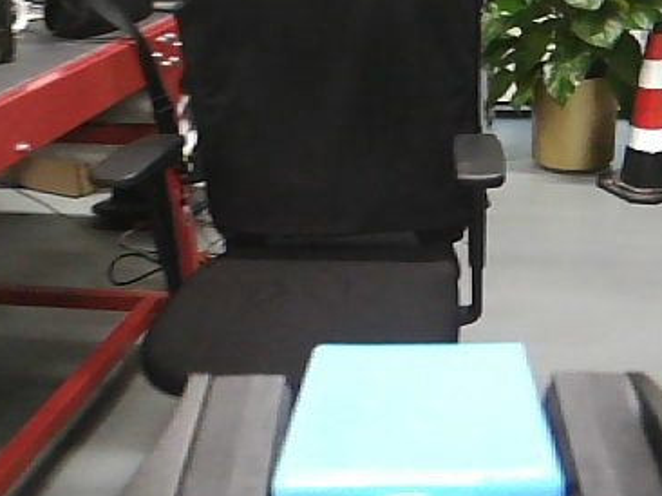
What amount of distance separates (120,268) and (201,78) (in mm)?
1036

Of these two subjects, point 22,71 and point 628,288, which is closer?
point 22,71

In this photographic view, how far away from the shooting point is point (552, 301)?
2199 mm

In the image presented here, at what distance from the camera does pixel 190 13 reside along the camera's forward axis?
5.291 ft

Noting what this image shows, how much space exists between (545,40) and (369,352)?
2787 millimetres

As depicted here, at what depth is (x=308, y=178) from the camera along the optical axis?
163.7cm

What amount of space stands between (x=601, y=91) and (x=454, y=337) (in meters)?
1.722

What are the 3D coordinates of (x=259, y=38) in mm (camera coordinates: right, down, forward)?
(-127, -373, 1594)

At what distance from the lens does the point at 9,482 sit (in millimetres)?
1665

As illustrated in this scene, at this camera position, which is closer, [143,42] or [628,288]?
[143,42]

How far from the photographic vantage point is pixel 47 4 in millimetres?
1766

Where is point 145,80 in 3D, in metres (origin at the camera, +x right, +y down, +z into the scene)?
(-0.364, -0.332, 1.798)

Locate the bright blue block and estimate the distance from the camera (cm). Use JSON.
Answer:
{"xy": [418, 471], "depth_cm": 8.9}

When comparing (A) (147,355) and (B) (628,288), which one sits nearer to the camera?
(A) (147,355)

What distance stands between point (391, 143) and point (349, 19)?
23.2cm

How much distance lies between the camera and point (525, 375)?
106mm

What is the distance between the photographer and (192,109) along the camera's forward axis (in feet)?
5.449

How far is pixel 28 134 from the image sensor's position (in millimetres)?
1453
